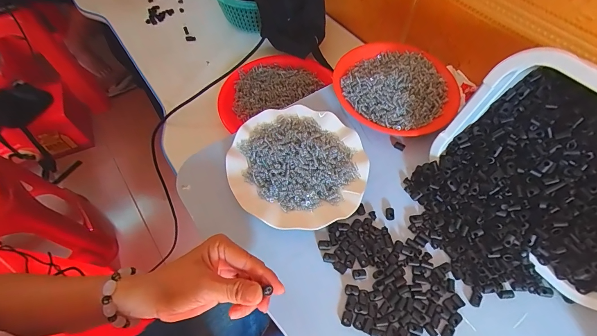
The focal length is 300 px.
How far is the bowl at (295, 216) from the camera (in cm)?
41.4
